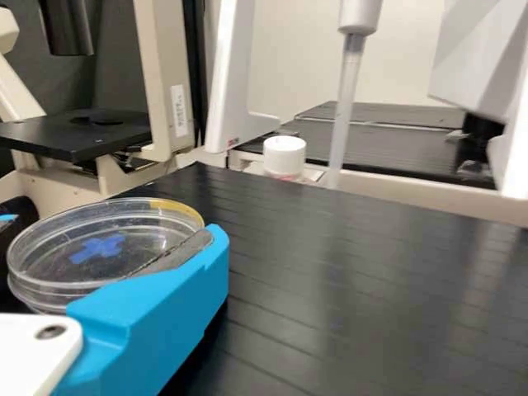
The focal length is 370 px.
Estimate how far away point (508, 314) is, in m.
0.185
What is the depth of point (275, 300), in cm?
19.6
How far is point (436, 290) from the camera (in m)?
0.203
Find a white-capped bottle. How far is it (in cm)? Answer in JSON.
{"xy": [283, 157], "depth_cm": 35.7}
